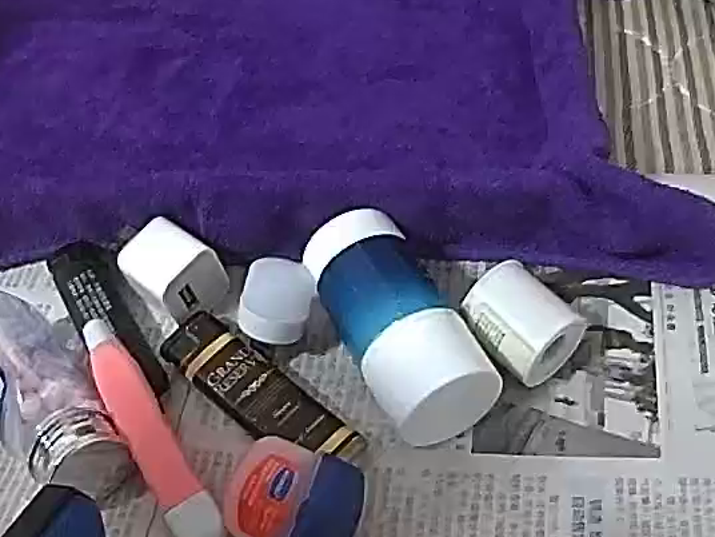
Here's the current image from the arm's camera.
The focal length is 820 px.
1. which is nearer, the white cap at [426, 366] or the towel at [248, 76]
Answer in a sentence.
That would be the white cap.
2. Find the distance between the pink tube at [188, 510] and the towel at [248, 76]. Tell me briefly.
Roughly 21.4 centimeters.
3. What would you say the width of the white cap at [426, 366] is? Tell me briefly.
Close to 3.3 centimeters.
